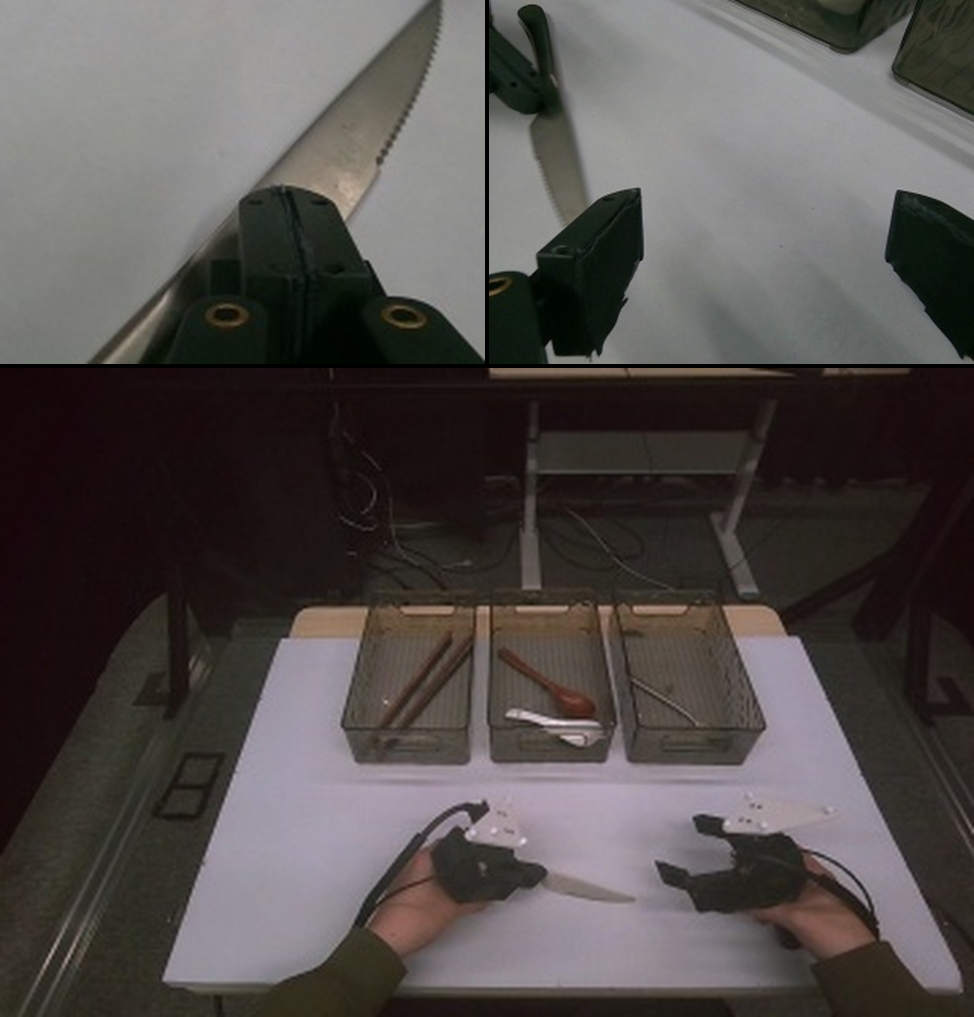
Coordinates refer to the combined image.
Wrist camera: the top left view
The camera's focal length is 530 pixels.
Let me know the depth of the point at (155, 263).
4.3 inches

Is it the blade located at (353, 136) or the point at (129, 259) that's closer to the camera?
The point at (129, 259)

Work out how far the point at (155, 263) is from the blade located at (353, 136).
2.3 inches

Looking at this photo, is the point at (25, 15) farther from the camera than the point at (78, 222)? (Y/N)
Y

how far away is the point at (25, 15) from the point at (78, 222)
2.6 inches

In this photo, does the point at (462, 242) lie less than 2.2 inches from the point the shot was taken from? (Y/N)
N

